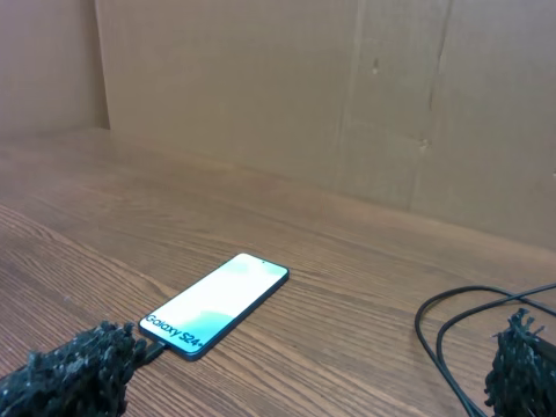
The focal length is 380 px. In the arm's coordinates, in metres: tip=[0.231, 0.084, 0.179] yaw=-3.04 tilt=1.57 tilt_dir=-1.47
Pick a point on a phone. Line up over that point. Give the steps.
Phone: pixel (200, 314)
Going straight down, the gripper lands: below the picture
Error right in the picture ≈ -0.098 m
Error up in the picture ≈ 0.217 m
Picture right, in the arm's axes = (cos(yaw), sin(yaw)) = (cos(-3.04), sin(-3.04)) = (-0.995, -0.101)
Picture up, in the arm's axes = (-sin(yaw), cos(yaw)) = (0.101, -0.995)
Move = error right × picture right + error up × picture up = -0.098 × (-0.995, -0.101) + 0.217 × (0.101, -0.995) = (0.119, -0.206) m
New position = tip + move = (0.231, 0.084) + (0.119, -0.206) = (0.350, -0.122) m
Distance to move = √(0.119² + (-0.206)²) = 0.238 m
Lined up before moving (within 0.02 m)? 0.238 ≥ 0.02, so no
